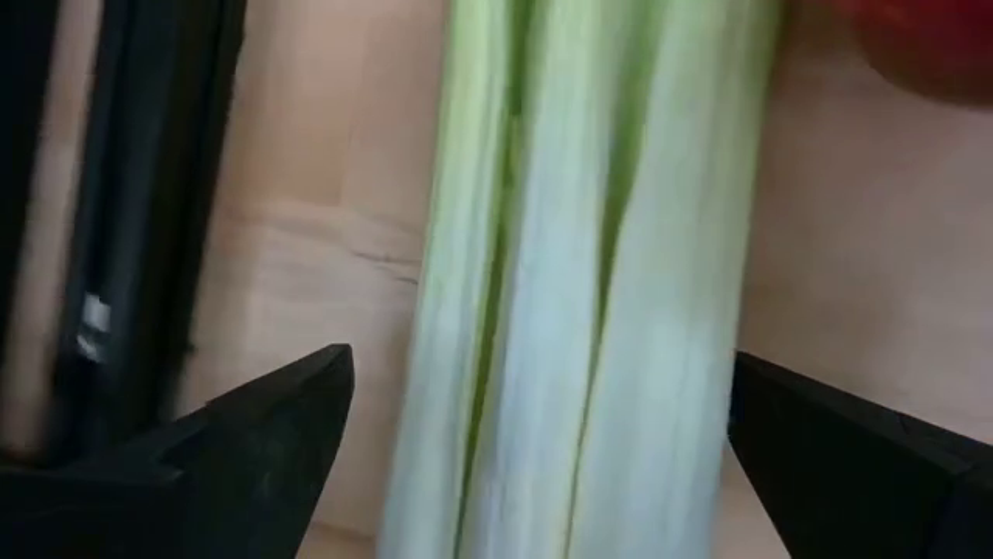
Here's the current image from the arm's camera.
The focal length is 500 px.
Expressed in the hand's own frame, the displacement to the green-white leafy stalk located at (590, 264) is 5 mm to the right, 30 mm up and 18 mm back.
